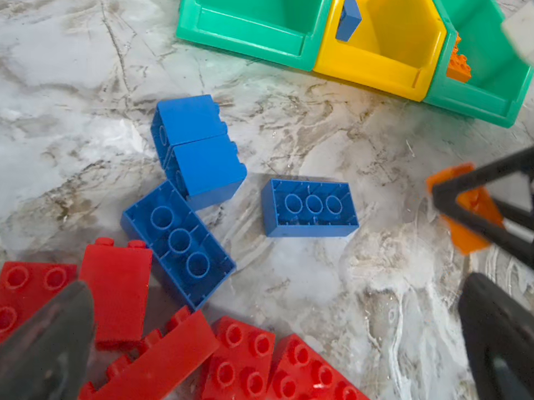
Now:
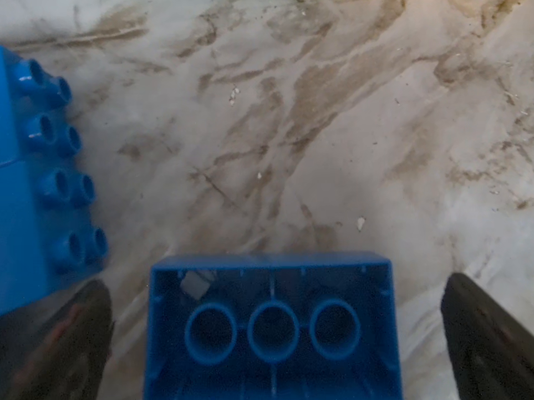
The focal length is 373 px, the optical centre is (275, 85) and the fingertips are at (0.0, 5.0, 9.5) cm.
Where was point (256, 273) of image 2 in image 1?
[305, 184]
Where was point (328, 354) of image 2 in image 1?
[333, 213]
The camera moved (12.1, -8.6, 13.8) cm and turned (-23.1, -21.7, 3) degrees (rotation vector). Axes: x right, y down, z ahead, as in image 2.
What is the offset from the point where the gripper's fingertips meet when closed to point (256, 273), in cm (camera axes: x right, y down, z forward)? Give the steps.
Match in image 1: (305, 184)
Lens distortion: small
With the camera's turn undone = (305, 184) rotated by (23.1, 21.7, -3) degrees = (460, 26)
Parallax in y = 26 - 273 = -247 px
Pixels from centre = 26 - 85 = -59 px
Depth = (focal length * move down - pixels from centre * move ahead) / parallax = (373 * (-8.6) - (-59) * 13.8) / (-247) = (-3207.8 - (-814.2)) / (-247) = -2393.6 / (-247) = 9.7 cm
Right of the camera ≈ -0.5 cm
Down from the camera ≈ 4.6 cm
Offset = (right, down, depth) - fingertips = (-0.5, 4.6, 9.7) - (0.0, 5.0, 9.5) = (-0.5, -0.4, 0.2) cm
Would the fingertips close on that exact spot? yes
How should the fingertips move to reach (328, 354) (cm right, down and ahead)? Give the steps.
Match in image 1: (333, 213)
Lens distortion: small
With the camera's turn undone = (333, 213) rotated by (23.1, 21.7, -3) degrees = (492, 55)
Parallax in y = 55 - 354 = -299 px
Pixels from centre = 55 - 85 = -30 px
Depth = (focal length * move down - pixels from centre * move ahead) / parallax = (373 * (-8.6) - (-30) * 13.8) / (-299) = (-3207.8 - (-414)) / (-299) = -2793.8 / (-299) = 9.3 cm
Right of the camera ≈ 1.3 cm
Down from the camera ≈ 6.3 cm
Offset = (right, down, depth) - fingertips = (1.3, 6.3, 9.3) - (0.0, 5.0, 9.5) = (1.3, 1.3, -0.2) cm
Would the fingertips close on that exact spot? maybe
